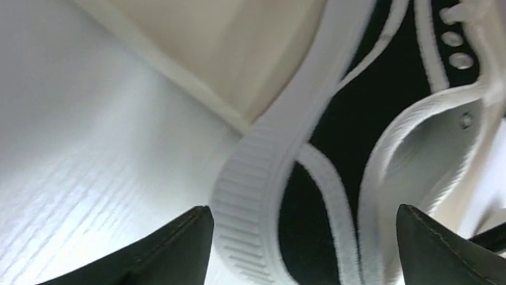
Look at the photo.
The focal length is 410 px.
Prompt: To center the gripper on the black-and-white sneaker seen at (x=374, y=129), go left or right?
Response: right

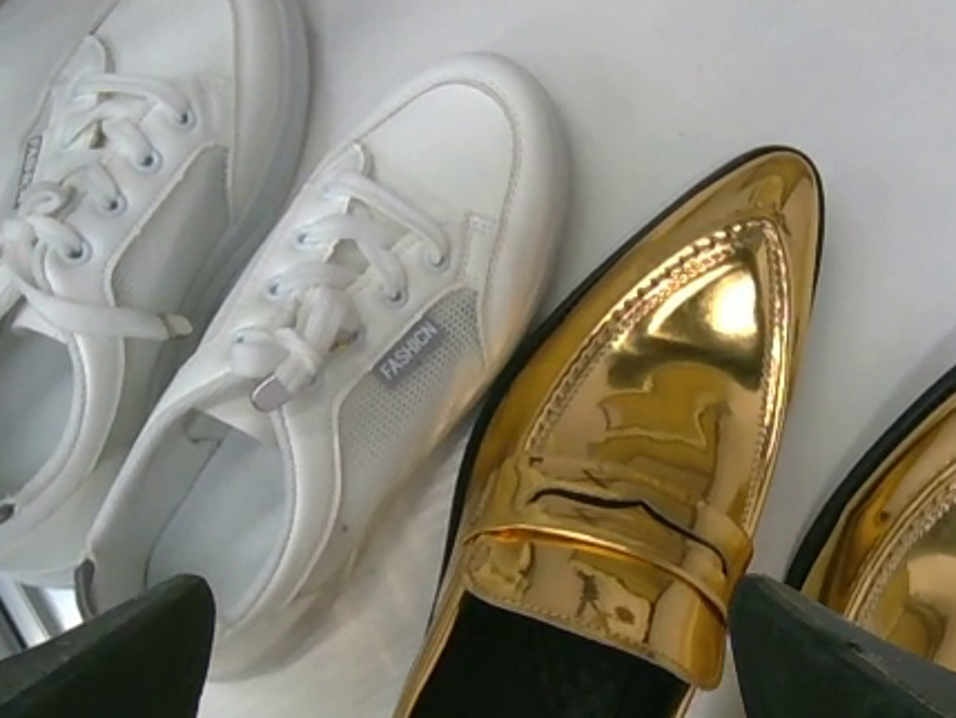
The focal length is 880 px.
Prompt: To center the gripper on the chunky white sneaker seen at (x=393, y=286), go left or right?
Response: left

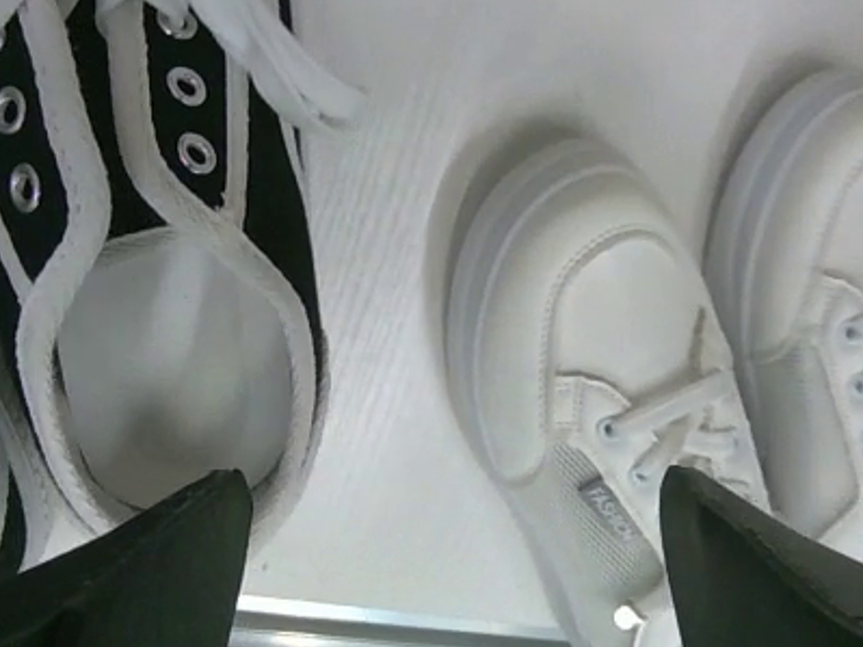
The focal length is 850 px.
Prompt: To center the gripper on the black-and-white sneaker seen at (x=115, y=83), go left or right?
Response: left

